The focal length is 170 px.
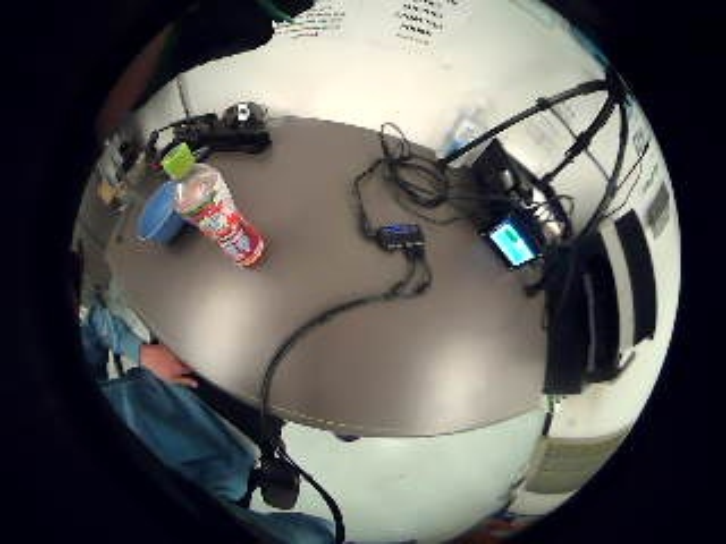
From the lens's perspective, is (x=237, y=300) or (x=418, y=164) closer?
(x=237, y=300)

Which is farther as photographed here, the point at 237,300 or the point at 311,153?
the point at 311,153

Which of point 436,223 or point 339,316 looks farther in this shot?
point 436,223

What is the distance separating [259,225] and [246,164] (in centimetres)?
21.6

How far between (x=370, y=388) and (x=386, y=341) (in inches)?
3.07

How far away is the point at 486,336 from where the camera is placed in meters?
0.273

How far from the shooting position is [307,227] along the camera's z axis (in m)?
0.308

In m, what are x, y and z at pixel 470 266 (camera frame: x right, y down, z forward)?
(0.219, 0.009, 0.333)

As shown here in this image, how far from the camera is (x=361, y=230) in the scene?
1.048 feet

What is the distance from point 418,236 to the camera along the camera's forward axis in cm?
31.3

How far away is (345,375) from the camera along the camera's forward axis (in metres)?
0.223

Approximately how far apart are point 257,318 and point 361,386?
0.190m

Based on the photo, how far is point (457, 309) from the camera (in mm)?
287

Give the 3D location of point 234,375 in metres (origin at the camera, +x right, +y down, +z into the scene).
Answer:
(-0.206, 0.175, 0.186)

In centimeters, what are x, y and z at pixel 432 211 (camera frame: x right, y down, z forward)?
(14.6, -11.5, 36.9)

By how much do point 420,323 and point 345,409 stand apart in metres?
0.180

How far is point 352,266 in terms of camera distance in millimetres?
288

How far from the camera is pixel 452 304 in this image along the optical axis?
11.39 inches

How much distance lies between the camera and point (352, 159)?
39.2cm

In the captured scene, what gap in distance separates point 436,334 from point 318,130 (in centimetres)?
61.8

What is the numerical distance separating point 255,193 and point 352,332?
347mm
